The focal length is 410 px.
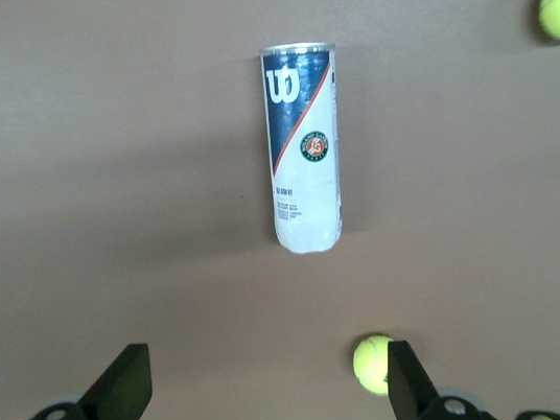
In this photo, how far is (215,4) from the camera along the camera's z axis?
16.23 inches

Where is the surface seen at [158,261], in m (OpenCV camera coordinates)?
(-0.151, 0.064, 0.510)

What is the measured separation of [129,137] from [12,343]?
1.106 feet

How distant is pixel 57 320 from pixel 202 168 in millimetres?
290

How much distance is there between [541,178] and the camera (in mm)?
453

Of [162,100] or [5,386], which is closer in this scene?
[162,100]

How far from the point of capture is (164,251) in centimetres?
50.5

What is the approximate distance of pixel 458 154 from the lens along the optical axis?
0.450 metres

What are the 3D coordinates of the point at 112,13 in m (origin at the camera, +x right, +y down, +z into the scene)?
(-0.174, -0.205, 0.419)

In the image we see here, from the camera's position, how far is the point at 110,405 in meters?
0.121

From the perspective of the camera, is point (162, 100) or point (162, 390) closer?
point (162, 100)

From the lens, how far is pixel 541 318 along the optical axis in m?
0.513

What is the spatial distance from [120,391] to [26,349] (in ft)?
1.769

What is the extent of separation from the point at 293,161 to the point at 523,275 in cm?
33.6

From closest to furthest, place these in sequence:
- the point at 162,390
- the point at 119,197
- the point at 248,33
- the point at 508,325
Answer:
the point at 248,33
the point at 119,197
the point at 508,325
the point at 162,390

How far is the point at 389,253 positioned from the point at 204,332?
0.860 feet

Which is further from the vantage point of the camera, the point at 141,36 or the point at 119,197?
the point at 119,197

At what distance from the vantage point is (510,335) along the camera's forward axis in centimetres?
52.3

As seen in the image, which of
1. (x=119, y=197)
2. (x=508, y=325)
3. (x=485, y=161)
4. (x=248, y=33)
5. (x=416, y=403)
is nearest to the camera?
(x=416, y=403)

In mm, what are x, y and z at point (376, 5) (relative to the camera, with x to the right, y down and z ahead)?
(99, -210, 405)

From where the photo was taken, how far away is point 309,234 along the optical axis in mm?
419

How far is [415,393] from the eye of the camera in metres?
0.114

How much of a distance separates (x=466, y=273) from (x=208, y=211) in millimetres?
328
